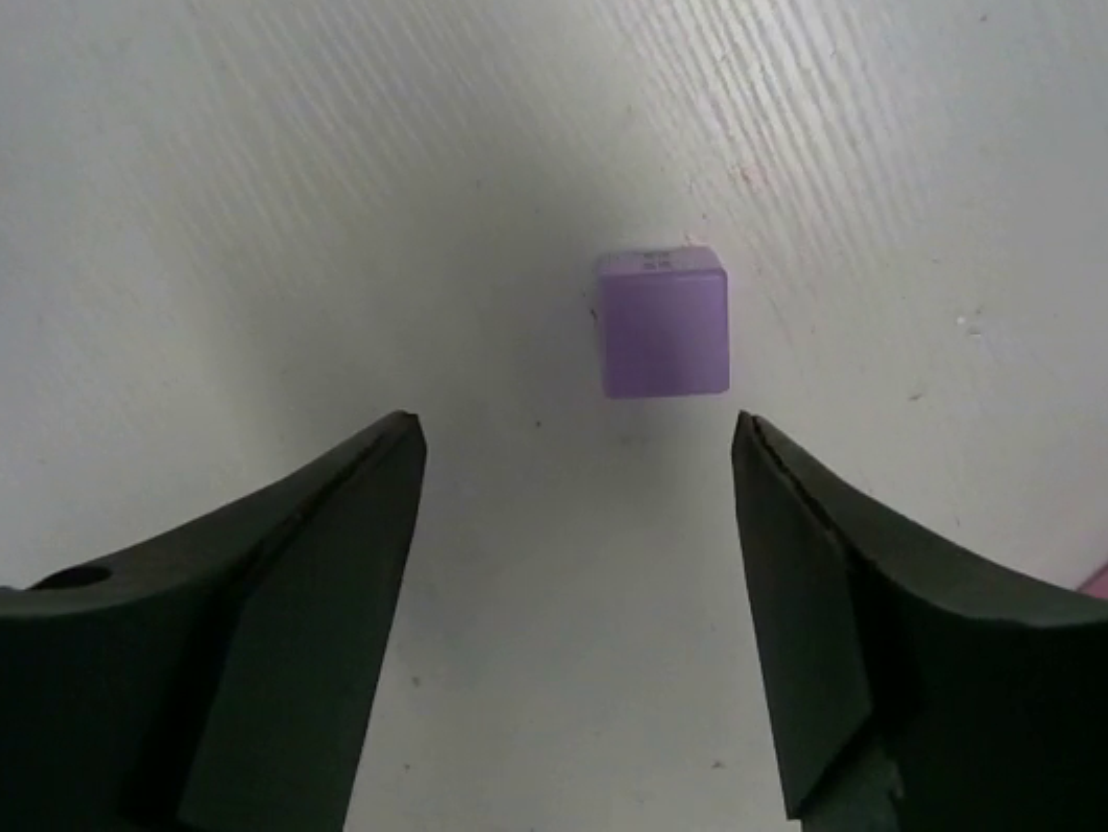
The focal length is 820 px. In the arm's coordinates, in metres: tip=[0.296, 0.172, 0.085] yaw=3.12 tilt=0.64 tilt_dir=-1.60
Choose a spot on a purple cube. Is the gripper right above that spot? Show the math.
Purple cube: at (659, 297)
Where the gripper would land: (586, 339)
Offset right in the image ≈ 0.018 m
Offset up in the image ≈ 0.017 m
Image right, in the arm's axes = (cos(yaw), sin(yaw)) = (cos(3.12), sin(3.12)) = (-1.000, 0.022)
Image up, in the arm's axes = (-sin(yaw), cos(yaw)) = (-0.022, -1.000)
Move = offset right × image right + offset up × image up = 0.018 × (-1.000, 0.022) + 0.017 × (-0.022, -1.000) = (-0.018, -0.017) m
New position = tip + move = (0.296, 0.172) + (-0.018, -0.017) = (0.278, 0.155) m
Distance to move = √((-0.018)² + (-0.017)²) = 0.025 m
Lined up (within 0.02 m)? 0.025 ≥ 0.02, so no
